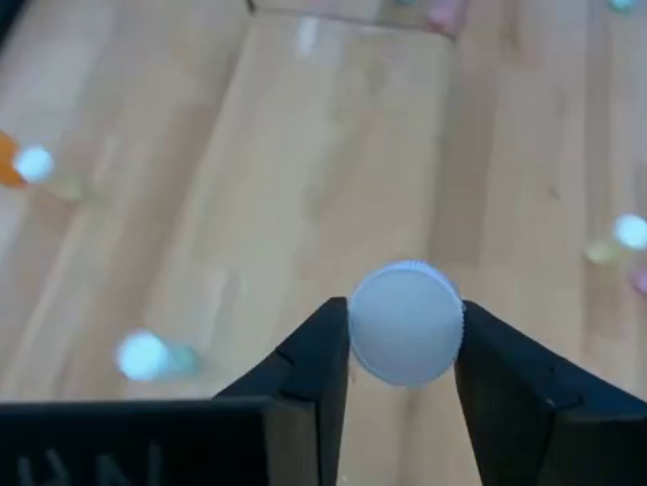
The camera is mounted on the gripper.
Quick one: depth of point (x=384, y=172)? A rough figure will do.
0.37 metres.

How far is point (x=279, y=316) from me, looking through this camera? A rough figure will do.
0.33 metres.

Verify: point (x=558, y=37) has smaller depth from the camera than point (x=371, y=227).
No.

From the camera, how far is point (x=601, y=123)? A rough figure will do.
0.42 metres.

